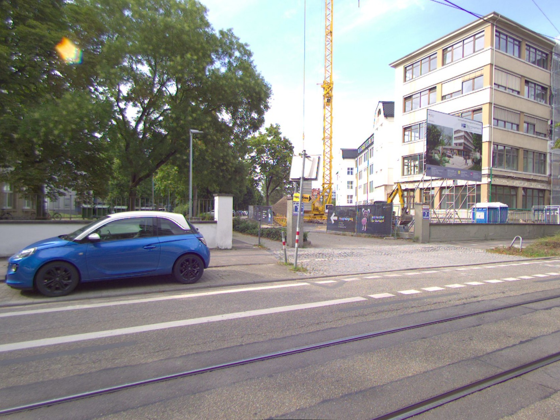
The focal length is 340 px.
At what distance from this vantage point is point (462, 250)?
13956 millimetres

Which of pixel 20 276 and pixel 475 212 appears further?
pixel 475 212

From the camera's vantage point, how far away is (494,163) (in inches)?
1400

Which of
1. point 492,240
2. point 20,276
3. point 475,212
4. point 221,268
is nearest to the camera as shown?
point 20,276

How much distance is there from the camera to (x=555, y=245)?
15807 mm

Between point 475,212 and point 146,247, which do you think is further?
point 475,212

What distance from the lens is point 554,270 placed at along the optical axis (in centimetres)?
924

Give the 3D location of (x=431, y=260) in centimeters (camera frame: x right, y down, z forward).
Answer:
(512, 164, 1136)

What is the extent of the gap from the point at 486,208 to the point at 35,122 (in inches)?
990

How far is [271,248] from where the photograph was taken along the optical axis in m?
12.6

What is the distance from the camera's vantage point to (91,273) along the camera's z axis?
6.58 m

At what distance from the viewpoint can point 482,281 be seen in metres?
7.44

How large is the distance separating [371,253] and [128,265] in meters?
8.46

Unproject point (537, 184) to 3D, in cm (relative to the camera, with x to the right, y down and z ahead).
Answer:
(3026, -284, 3912)

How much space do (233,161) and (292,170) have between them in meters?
11.6

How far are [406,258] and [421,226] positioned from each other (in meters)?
6.11

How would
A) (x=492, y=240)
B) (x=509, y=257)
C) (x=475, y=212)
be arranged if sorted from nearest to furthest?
(x=509, y=257), (x=492, y=240), (x=475, y=212)

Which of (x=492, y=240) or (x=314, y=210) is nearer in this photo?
(x=492, y=240)

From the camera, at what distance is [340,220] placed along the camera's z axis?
23947mm

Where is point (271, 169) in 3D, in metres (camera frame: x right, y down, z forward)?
(-0.94, -4.63, 40.70)

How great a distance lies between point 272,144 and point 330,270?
33.3m

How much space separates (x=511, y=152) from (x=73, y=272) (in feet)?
142

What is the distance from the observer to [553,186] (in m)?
40.8
